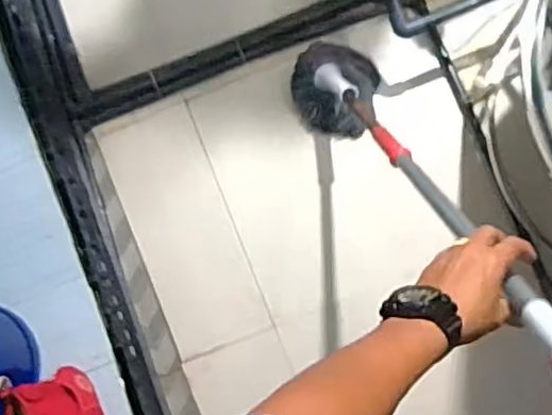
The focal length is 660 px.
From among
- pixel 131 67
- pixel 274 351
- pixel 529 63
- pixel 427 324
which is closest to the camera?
pixel 427 324

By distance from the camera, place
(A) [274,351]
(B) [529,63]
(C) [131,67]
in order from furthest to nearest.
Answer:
(C) [131,67], (A) [274,351], (B) [529,63]

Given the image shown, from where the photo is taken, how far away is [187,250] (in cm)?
153.0

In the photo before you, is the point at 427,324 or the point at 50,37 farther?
the point at 50,37

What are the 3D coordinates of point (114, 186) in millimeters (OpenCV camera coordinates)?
(-380, -47, 1551)

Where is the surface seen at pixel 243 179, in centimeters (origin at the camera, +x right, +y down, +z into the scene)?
(-7.8, -6.4, 156.4)

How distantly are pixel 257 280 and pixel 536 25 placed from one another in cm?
76.5

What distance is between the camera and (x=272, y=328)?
1.49 m

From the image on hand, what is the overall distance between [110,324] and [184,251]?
10.79 inches

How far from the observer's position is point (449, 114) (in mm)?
1587

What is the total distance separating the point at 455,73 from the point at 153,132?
722mm

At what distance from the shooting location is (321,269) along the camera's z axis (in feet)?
4.98

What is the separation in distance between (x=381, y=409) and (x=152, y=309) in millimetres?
1100

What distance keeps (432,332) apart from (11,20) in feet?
4.26

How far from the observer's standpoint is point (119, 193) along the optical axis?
1.55 m

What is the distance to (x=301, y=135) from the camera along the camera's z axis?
62.16 inches

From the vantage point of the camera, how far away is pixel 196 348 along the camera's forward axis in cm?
148.2

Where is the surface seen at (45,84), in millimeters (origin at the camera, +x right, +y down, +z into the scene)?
(-517, -272, 1495)

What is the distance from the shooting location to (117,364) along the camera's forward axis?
1295mm

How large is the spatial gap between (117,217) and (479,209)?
0.84 metres

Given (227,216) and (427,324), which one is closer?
(427,324)

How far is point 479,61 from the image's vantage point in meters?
1.59

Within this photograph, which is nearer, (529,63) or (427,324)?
(427,324)
